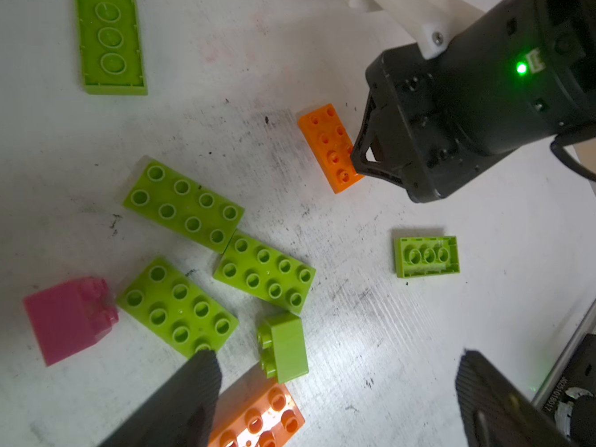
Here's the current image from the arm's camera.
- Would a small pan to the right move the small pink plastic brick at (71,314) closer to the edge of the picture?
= yes
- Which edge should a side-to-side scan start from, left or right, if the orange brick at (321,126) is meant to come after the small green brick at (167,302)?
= left
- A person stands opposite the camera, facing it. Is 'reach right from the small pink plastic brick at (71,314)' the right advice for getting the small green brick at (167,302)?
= no
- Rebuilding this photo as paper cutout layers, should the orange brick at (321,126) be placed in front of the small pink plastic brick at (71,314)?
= no
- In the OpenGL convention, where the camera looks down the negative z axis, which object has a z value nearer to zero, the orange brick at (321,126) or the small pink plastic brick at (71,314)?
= the small pink plastic brick
